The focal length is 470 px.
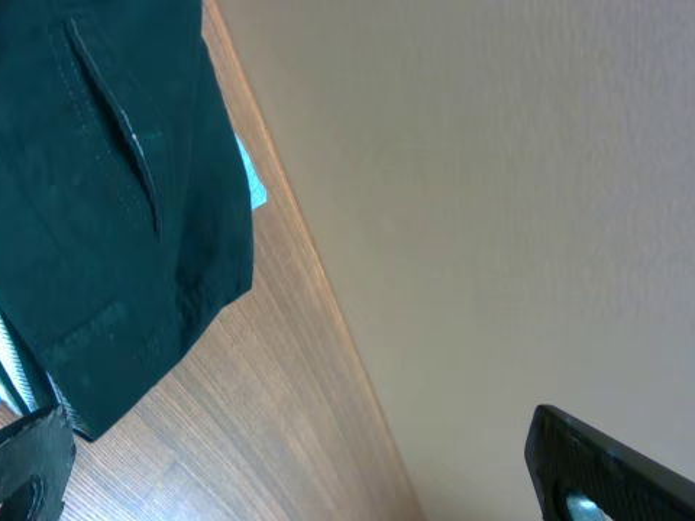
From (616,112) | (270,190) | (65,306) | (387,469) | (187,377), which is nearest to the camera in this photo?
(65,306)

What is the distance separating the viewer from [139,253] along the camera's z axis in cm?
26.1

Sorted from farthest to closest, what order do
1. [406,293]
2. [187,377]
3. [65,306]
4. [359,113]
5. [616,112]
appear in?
[406,293] → [359,113] → [187,377] → [616,112] → [65,306]

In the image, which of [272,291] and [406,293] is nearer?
[272,291]

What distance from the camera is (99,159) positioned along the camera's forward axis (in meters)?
0.242

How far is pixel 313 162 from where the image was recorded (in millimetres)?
482

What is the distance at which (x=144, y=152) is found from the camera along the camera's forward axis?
0.258 meters

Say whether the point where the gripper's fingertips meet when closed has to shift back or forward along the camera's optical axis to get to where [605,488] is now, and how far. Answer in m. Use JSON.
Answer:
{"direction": "back", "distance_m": 0.019}

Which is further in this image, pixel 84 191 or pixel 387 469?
pixel 387 469

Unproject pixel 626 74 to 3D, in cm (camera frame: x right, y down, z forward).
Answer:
(18.4, -12.4, 32.8)

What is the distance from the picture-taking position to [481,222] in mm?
446

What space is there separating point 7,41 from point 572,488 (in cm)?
26.9

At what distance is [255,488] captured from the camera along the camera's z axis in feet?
1.538

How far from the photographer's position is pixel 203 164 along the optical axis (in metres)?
0.314

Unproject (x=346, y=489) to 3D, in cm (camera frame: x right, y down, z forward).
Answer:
(-0.2, 31.2, 63.8)

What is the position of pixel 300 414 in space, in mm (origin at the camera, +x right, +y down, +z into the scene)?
(-55, 178, 540)

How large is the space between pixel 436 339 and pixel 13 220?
467 millimetres

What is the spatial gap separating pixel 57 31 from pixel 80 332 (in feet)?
0.502

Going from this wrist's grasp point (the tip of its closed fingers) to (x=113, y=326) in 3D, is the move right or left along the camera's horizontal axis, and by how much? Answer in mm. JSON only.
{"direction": "left", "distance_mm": 118}

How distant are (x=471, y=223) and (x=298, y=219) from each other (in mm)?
189

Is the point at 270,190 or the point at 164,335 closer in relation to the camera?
the point at 164,335

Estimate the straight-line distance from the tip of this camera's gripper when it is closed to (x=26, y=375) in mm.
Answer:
199

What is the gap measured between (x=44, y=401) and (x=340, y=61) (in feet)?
1.096

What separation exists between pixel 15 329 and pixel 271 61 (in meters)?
0.319

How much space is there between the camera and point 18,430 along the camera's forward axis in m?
0.074

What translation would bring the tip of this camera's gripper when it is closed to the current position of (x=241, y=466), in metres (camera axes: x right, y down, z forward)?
(-0.094, 0.167, 0.354)

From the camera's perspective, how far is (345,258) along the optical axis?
553 millimetres
